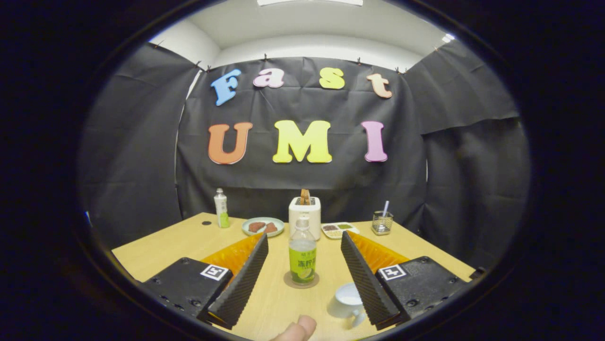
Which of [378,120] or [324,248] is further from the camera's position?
[378,120]

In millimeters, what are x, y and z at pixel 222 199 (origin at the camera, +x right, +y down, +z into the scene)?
(-386, 137, 615)

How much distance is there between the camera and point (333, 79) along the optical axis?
90.5 centimetres

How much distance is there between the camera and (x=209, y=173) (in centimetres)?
81.7

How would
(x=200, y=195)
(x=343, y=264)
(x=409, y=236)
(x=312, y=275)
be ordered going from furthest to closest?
(x=200, y=195)
(x=409, y=236)
(x=343, y=264)
(x=312, y=275)

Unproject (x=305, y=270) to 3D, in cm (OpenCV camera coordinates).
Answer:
(-0.4, 24.2, 26.6)

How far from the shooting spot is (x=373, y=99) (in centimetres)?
89.1

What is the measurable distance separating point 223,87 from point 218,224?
1.07m

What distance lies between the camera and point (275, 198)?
0.83 metres

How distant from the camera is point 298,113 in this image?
2.882 ft

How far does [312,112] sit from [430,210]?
110.9 centimetres

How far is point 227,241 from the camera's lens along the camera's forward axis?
0.48 m

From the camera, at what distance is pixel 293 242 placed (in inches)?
10.94

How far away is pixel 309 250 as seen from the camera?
0.880 ft

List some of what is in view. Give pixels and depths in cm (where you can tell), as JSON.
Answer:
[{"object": "small tray", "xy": [340, 229]}, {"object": "round brown coaster", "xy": [313, 282], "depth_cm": 28.4}, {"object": "white cup", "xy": [347, 300]}, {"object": "wooden table", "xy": [165, 246]}, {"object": "glass", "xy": [382, 222]}, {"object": "clear bottle", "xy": [302, 255]}]

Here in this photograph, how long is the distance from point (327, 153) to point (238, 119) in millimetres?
615

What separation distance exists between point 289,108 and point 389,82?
0.90m

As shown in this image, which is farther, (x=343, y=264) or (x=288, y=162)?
(x=288, y=162)
